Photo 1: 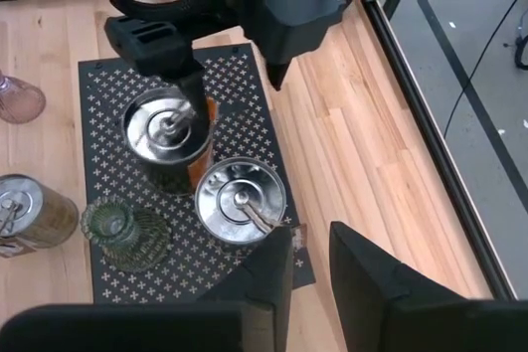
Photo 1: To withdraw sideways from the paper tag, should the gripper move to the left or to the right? Right
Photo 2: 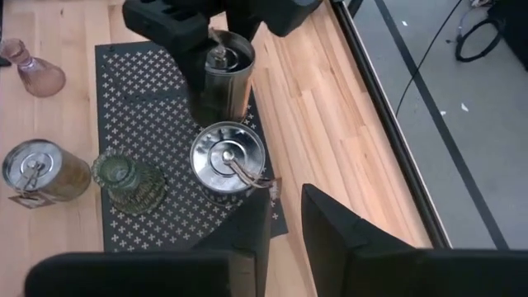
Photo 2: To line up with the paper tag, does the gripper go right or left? Left
